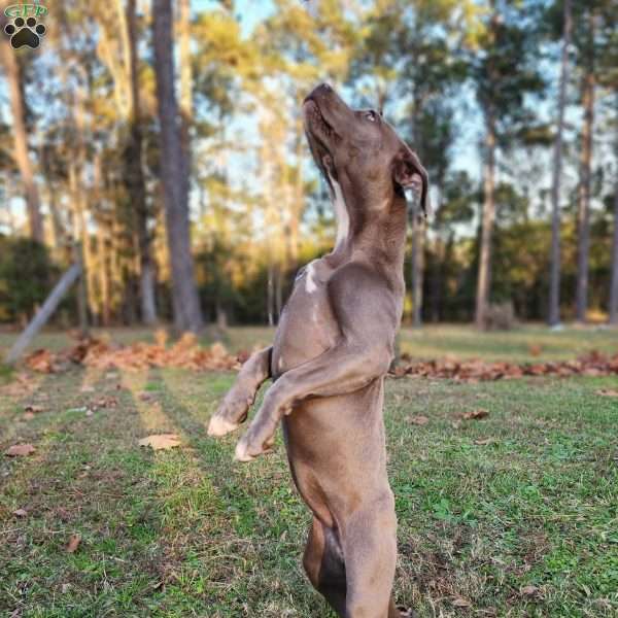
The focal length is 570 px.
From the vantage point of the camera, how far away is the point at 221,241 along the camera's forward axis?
31969 millimetres

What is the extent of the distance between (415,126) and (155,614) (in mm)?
26716

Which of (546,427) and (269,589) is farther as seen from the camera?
(546,427)

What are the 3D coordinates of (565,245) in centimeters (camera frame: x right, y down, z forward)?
(1505, -371, 3366)

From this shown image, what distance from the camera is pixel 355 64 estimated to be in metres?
26.9

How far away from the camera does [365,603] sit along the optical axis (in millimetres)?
1973

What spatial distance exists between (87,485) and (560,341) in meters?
13.6

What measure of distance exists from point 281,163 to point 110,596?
102 feet

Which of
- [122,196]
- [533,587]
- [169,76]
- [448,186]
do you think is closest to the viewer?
[533,587]

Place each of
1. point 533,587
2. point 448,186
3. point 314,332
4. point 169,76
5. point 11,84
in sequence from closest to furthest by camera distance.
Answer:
point 314,332, point 533,587, point 169,76, point 11,84, point 448,186

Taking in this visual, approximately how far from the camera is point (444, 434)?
183 inches

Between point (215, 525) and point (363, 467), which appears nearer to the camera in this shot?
point (363, 467)

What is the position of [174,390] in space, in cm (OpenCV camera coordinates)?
(-157, 96, 672)

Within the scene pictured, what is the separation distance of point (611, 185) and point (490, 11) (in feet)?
40.1

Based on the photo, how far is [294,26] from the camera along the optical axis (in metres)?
27.0

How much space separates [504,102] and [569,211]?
39.5ft

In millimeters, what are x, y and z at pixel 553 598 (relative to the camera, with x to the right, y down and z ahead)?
(1211, 1435, 2846)

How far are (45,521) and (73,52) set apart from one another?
2939cm

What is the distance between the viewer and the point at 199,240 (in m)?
32.8

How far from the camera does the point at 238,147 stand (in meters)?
34.0

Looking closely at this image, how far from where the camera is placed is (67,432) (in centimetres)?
487

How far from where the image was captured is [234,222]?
114 ft

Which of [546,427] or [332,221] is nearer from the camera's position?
[546,427]
